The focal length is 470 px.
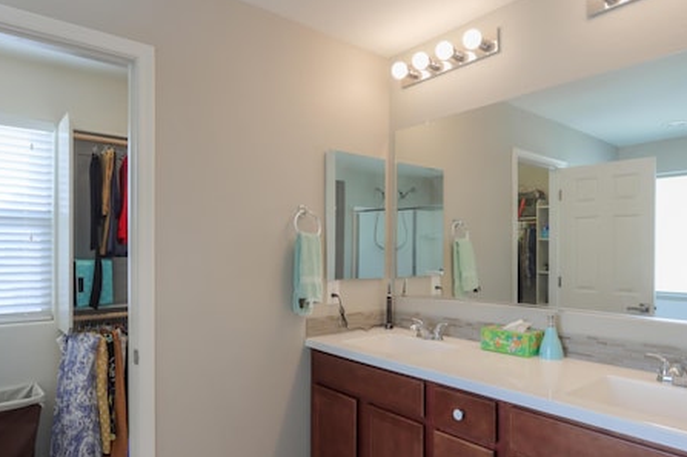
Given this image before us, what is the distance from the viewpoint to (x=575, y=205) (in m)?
1.89

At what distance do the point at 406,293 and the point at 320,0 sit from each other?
1.53 metres

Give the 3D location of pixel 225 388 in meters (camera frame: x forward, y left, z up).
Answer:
(2.08, 0.52, -0.71)

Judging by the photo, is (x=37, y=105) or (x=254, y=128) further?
(x=37, y=105)

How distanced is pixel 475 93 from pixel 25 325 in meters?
2.83

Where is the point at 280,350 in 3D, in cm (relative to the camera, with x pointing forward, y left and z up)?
(226, 30, -59)

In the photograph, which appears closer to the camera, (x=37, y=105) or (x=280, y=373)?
(x=280, y=373)

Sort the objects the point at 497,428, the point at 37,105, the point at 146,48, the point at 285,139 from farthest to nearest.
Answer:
the point at 37,105 → the point at 285,139 → the point at 146,48 → the point at 497,428

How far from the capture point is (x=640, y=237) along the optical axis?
5.54 feet

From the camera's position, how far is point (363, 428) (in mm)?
2010

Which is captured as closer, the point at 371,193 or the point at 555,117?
the point at 555,117

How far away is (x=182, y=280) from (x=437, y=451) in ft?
3.99

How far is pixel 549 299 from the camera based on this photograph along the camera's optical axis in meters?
1.95

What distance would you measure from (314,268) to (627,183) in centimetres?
138

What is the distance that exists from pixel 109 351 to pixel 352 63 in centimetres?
210

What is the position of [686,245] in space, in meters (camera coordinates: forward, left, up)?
(1.57, -1.20, -0.06)

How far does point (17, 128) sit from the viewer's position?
9.64 feet

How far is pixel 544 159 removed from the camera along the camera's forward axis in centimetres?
199

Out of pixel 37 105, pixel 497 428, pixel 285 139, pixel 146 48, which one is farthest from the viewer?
pixel 37 105

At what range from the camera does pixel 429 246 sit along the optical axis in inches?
99.1

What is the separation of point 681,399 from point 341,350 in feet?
4.26

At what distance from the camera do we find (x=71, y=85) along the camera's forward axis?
307 centimetres

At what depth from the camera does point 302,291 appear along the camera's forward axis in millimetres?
2229
